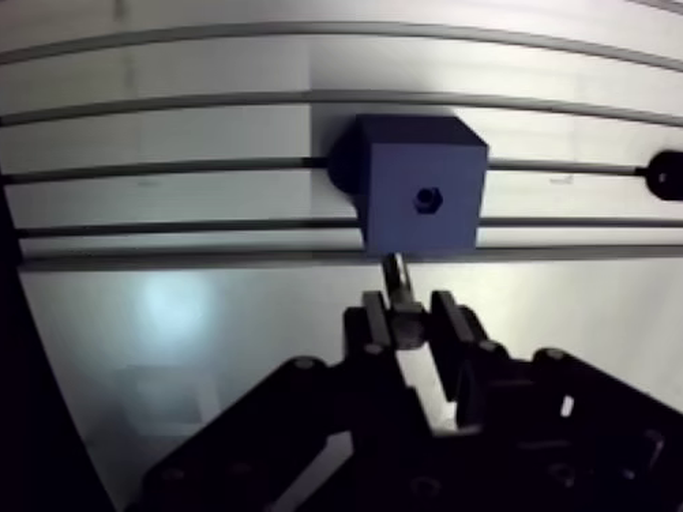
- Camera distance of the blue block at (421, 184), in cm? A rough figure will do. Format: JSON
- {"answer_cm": 32}
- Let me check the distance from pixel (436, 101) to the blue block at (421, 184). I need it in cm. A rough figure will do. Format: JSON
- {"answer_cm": 9}
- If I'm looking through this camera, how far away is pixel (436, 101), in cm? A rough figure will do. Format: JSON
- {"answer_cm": 37}
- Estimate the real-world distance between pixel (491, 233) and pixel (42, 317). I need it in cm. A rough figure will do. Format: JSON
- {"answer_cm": 40}
